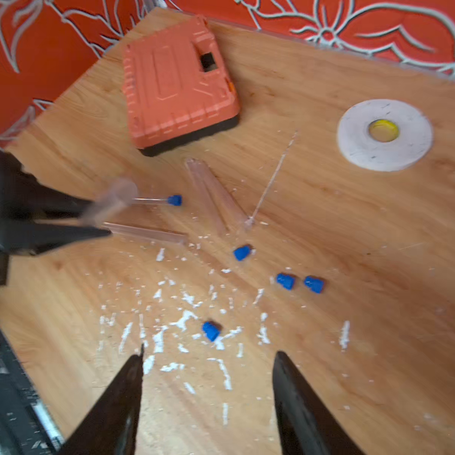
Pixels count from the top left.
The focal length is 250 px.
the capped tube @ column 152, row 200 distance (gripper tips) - 13.8 inches
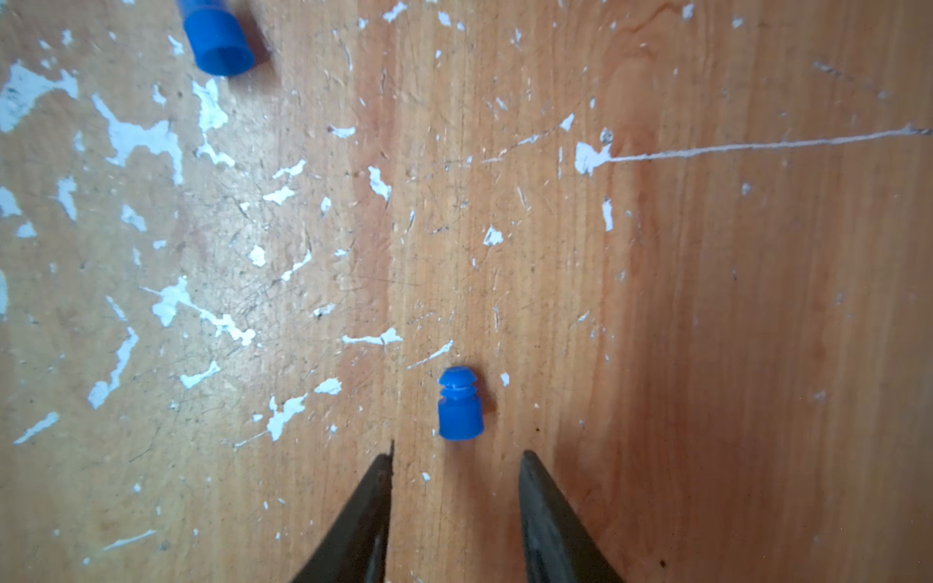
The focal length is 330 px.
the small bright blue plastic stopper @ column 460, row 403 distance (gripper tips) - 0.9 inches
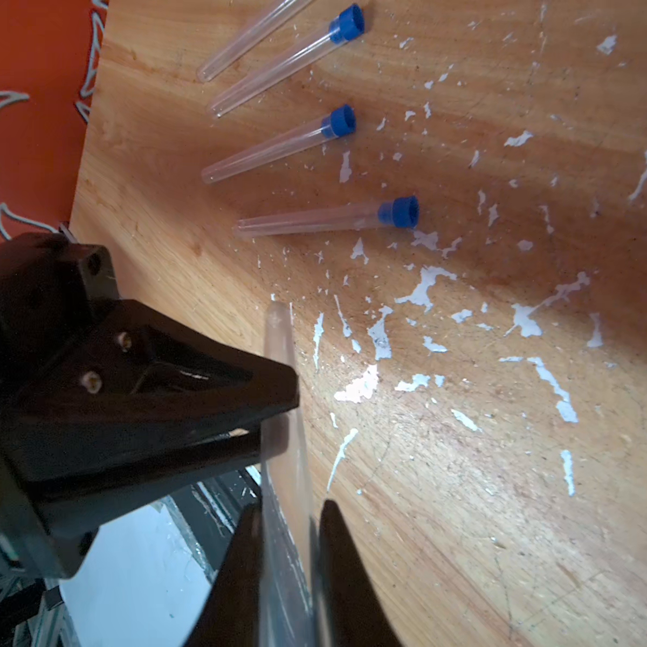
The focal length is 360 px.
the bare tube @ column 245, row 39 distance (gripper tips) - 13.8 inches
